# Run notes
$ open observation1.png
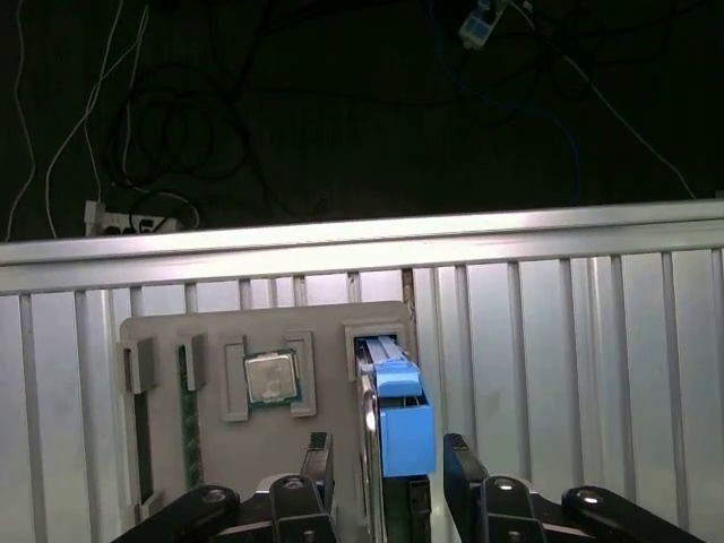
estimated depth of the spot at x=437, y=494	33.3 cm.
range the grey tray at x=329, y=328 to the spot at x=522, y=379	15.0 cm.
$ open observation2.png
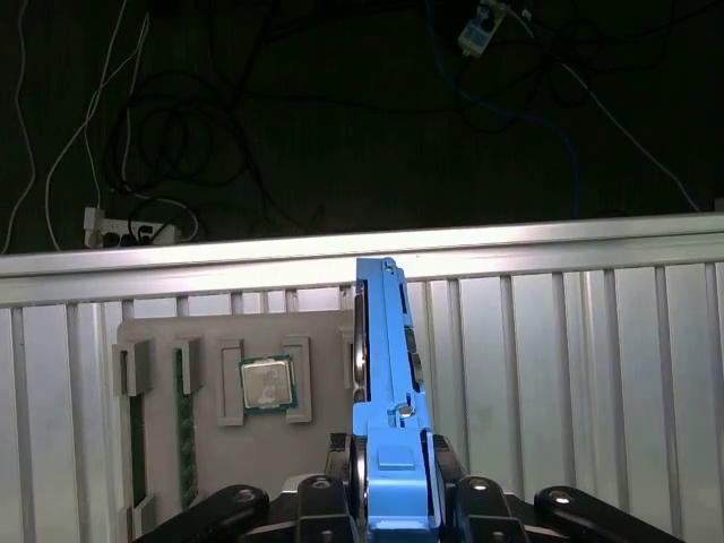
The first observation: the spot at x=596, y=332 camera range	33.7 cm.
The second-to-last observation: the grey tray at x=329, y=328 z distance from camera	32.2 cm.
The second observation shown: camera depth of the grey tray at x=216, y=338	31.8 cm.
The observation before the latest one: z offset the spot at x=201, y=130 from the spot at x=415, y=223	82.7 cm.
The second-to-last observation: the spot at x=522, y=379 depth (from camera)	33.5 cm.
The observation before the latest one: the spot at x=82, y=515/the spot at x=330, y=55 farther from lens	The spot at x=330, y=55.
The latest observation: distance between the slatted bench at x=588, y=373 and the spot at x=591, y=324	3.8 cm.
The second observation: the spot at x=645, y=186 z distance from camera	118.9 cm.
